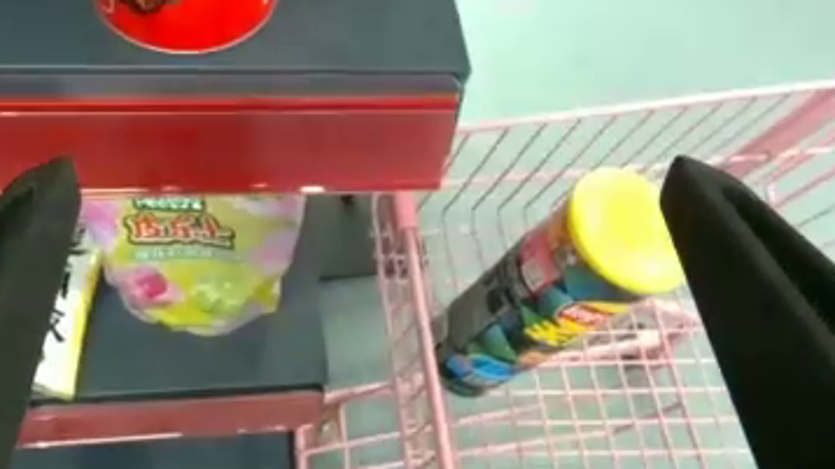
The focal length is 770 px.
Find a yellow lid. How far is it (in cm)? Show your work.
Location: (619, 229)
Opposite edges: (602, 168), (638, 291)
Span in pixels = sqrt((638 - 602)^2 + (291 - 168)^2) = 128 px
Physical span ≈ 6.7 cm
Distance from the camera = focal length * physical span / span in pixels = 770 * 6.7 / 128 = 40.3 cm
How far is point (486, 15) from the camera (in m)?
1.606
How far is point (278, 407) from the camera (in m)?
0.643
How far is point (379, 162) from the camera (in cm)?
28.2
